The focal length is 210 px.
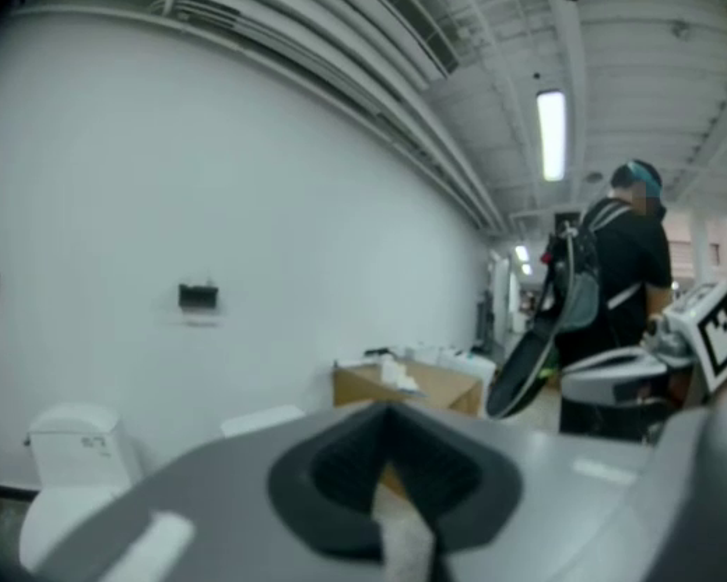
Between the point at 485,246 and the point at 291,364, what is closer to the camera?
the point at 291,364

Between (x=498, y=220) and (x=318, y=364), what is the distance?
3434mm

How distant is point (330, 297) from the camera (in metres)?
1.39

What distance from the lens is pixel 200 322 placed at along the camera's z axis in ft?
2.87

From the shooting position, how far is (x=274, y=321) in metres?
1.13

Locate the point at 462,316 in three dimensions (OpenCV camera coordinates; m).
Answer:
(1.510, 0.397, 2.993)

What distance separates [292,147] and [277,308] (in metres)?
0.99

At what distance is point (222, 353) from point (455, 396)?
118.3cm

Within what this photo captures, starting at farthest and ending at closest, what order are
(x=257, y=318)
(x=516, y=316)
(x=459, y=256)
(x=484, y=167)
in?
(x=516, y=316) > (x=459, y=256) > (x=484, y=167) > (x=257, y=318)

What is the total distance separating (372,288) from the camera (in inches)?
65.20

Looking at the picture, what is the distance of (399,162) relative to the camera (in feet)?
6.20

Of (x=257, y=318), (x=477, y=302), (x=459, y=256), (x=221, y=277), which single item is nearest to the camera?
(x=221, y=277)

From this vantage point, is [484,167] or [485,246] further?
[485,246]

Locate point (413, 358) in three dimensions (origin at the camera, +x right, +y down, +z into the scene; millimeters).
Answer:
(414, 576, 1687)

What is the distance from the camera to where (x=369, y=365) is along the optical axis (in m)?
1.43

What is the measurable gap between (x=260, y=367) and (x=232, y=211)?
82.7 centimetres

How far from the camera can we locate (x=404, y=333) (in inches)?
77.49

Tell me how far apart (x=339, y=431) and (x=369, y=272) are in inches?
62.13

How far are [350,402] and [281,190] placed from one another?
1.35 metres

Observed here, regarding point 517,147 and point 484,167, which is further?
point 484,167

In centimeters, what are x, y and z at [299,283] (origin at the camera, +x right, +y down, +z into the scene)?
(-38.0, -4.7, 124.1)

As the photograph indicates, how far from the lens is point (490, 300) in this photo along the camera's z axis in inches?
141.55

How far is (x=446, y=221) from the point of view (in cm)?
259.8
